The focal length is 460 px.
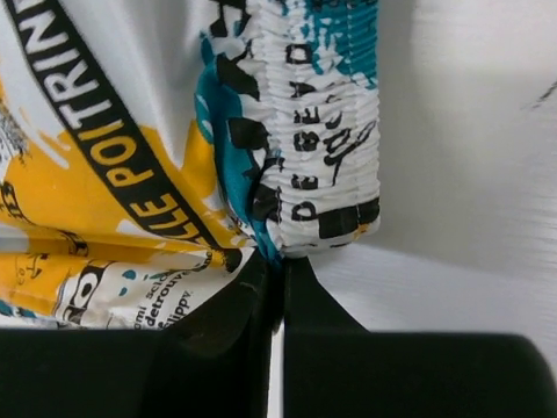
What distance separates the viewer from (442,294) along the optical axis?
0.488 ft

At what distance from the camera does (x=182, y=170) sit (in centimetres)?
12.7

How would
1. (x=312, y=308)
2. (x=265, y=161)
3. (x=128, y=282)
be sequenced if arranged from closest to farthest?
1. (x=312, y=308)
2. (x=265, y=161)
3. (x=128, y=282)

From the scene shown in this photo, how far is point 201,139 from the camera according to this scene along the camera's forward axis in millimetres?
120

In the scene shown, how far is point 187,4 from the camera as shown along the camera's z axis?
0.105 meters

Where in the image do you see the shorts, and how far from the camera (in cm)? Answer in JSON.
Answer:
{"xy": [93, 149], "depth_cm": 13.3}

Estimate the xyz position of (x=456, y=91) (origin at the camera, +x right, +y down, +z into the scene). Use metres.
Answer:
(0.049, -0.032, 0.120)

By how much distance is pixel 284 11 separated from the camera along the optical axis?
9.7cm

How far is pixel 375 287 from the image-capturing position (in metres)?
0.158

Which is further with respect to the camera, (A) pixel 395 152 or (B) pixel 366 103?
(A) pixel 395 152

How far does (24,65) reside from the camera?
0.409 feet

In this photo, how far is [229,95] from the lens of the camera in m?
0.111

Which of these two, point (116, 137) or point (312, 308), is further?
point (116, 137)

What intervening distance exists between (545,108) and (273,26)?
2.90 inches

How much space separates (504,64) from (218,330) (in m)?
0.096

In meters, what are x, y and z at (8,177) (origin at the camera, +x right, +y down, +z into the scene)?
(-0.091, -0.011, 0.156)
